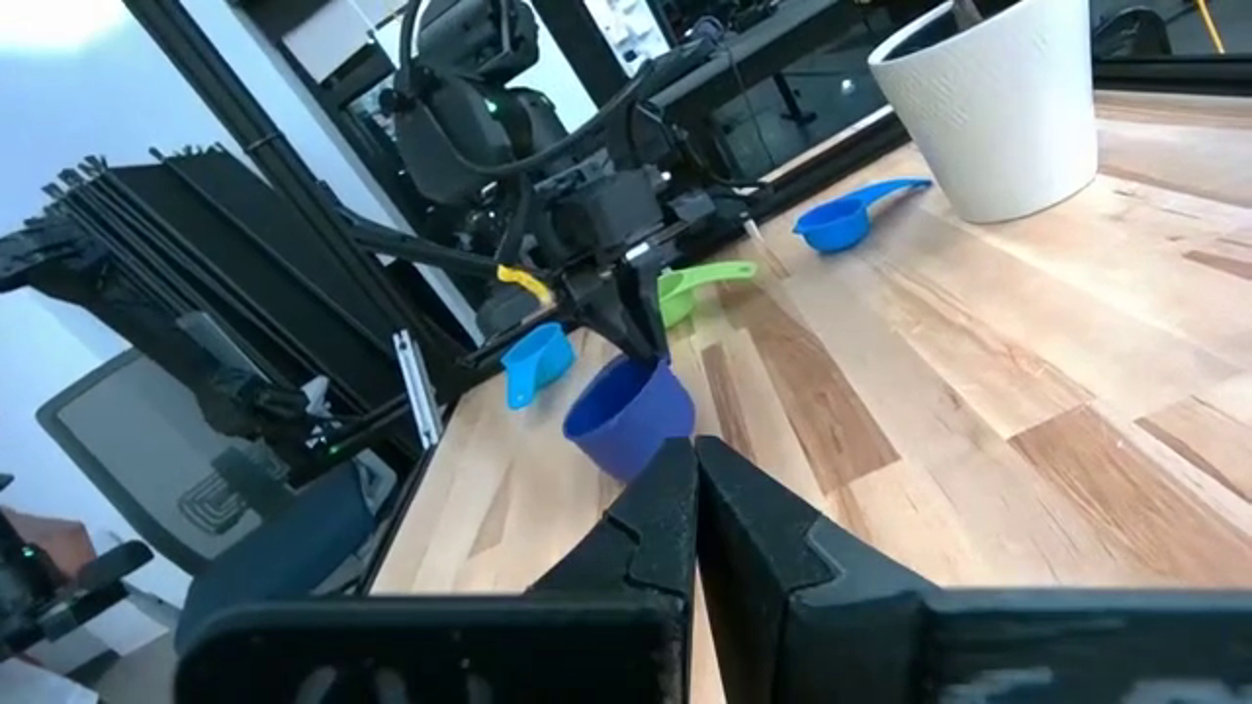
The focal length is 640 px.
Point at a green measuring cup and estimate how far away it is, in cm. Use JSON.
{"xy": [675, 282], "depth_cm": 63.3}
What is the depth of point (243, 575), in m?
1.612
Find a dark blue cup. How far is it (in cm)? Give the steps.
Location: (632, 411)
Edge pixels: (583, 449), (676, 378)
Size in the image = √((676 − 583)² + (449 − 378)²) = 117 px
Actual size ≈ 7.8 cm
Distance = focal length × actual size ÷ size in the image = 640 × 7.8 ÷ 117 = 42.7 cm
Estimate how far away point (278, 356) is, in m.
2.743
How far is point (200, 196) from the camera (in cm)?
273.3
